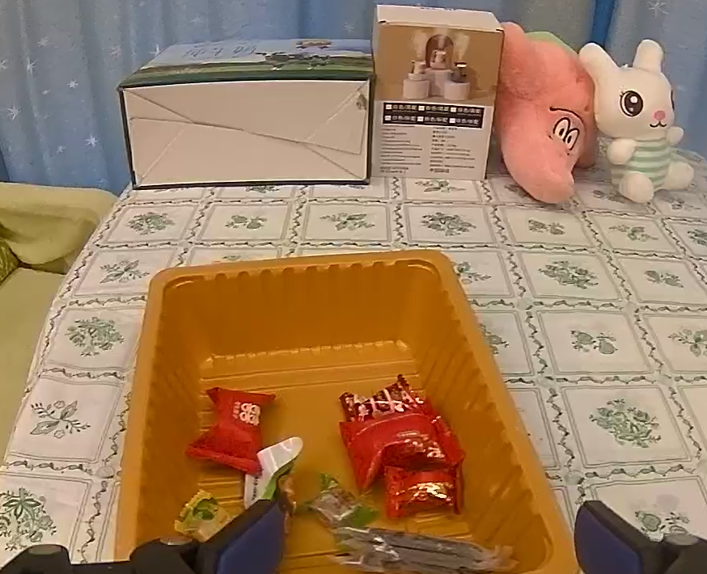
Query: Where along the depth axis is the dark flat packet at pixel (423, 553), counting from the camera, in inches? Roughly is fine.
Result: The dark flat packet at pixel (423, 553) sits about 10 inches away.
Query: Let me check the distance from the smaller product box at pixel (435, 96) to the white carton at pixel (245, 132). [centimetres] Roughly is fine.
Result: Around 21 centimetres, point to point.
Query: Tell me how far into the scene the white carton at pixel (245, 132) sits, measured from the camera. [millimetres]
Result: The white carton at pixel (245, 132) sits about 640 millimetres away.
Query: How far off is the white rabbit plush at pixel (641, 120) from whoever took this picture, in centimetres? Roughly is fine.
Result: Its depth is about 62 centimetres.
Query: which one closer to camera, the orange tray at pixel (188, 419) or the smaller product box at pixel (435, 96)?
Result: The orange tray, I think.
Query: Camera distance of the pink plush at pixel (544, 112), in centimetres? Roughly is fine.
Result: It's about 65 centimetres away.
